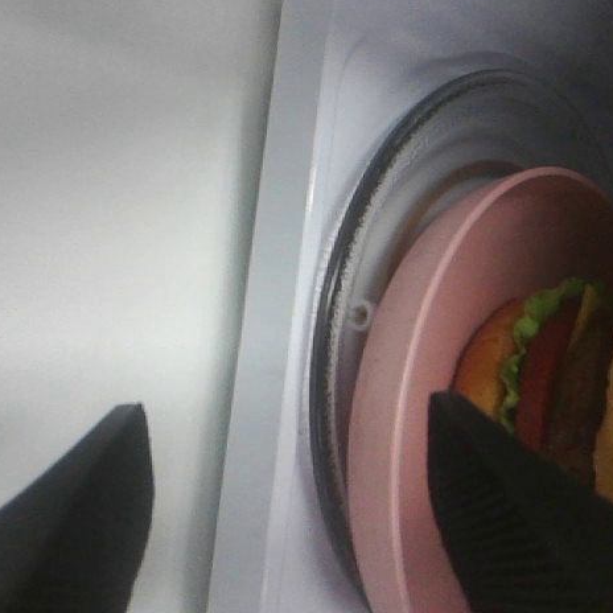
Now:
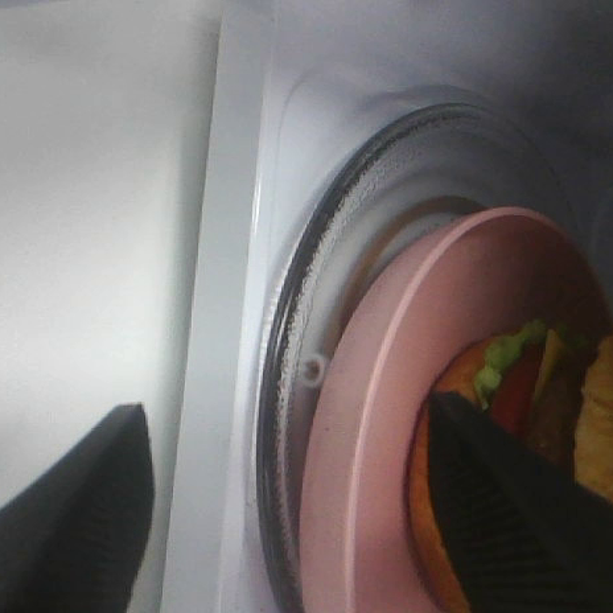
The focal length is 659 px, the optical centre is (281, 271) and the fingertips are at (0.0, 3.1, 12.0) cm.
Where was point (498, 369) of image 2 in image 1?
[537, 319]
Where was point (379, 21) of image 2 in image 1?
out of view
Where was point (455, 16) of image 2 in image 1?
out of view
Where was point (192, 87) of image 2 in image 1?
[254, 54]
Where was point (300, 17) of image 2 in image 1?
out of view
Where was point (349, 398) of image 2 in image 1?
[393, 345]
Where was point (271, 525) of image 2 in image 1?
[322, 457]
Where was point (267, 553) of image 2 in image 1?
[320, 491]
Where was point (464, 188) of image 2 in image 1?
[508, 151]
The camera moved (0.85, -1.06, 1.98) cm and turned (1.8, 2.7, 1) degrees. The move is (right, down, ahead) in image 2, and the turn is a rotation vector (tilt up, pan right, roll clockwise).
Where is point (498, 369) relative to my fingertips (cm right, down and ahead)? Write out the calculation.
In image 1: (537, 319)
Lens distortion: small
Without the rotation = (537, 319) rotated by (-1.8, -2.7, -1) degrees = (503, 335)
Disparity in y = 335 - 369 = -34 px
Pixels from centre = 335 - 271 = 64 px
Depth = (focal length * move down - pixels from centre * move ahead) / disparity = (659 * (-1.06) - 64 * 1.98) / (-34) = (-698.54 - 126.72) / (-34) = -825.26 / (-34) = 24.3 cm
Right of the camera = (x - centre x) * depth / focal length = (498 - 281) * 24.3 / 659 = 8.0 cm
Down from the camera = (y - centre y) * depth / focal length = (369 - 271) * 24.3 / 659 = 3.6 cm
Offset = (right, down, depth) - fingertips = (8.0, 3.6, 24.3) - (0.0, 3.1, 12.0) = (8.0, 0.5, 12.3) cm
Between the fingers? no
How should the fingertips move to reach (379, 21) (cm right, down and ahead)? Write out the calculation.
In image 1: out of view, so can't triangulate
Depth ≈ 24.8 cm
Right of the camera = (x - centre x) * depth / focal length = (379 - 281) * 24.8 / 659 = 3.7 cm
Down from the camera = (y - centre y) * depth / focal length = (21 - 271) * 24.8 / 659 = -9.4 cm
Offset = (right, down, depth) - fingertips = (3.7, -9.4, 24.8) - (0.0, 3.1, 12.0) = (3.7, -12.5, 12.8) cm
Between the fingers? no
